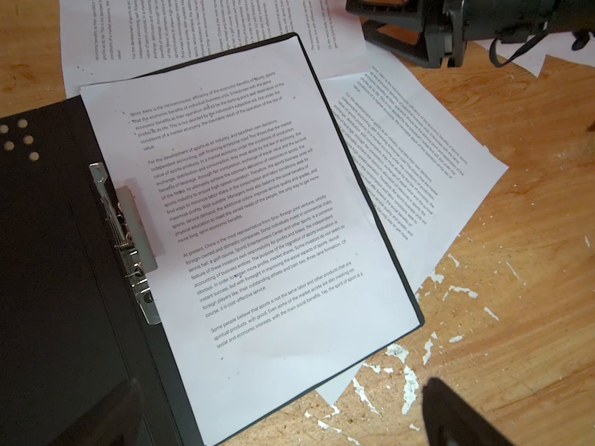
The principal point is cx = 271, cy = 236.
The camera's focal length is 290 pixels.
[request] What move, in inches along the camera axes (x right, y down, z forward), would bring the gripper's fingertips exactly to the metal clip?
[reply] (-4.7, -1.1, 6.0)
